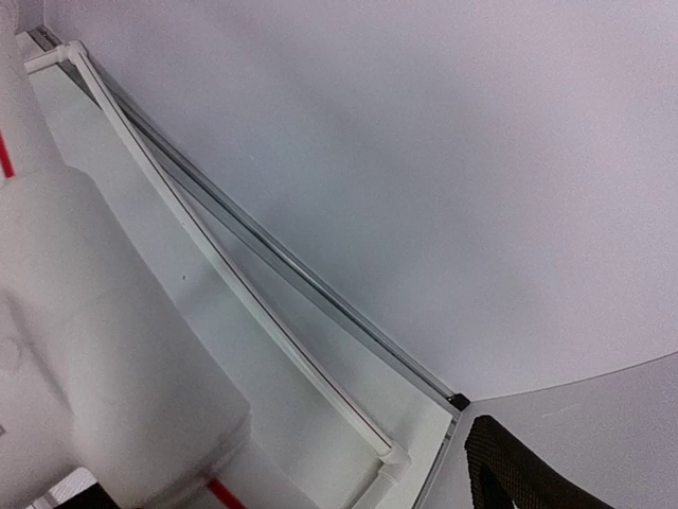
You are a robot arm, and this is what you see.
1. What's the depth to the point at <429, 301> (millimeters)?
473
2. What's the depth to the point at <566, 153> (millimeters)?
258
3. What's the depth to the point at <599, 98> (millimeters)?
213
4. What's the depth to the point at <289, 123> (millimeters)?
400
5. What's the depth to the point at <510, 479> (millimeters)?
69
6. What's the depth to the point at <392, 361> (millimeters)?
550
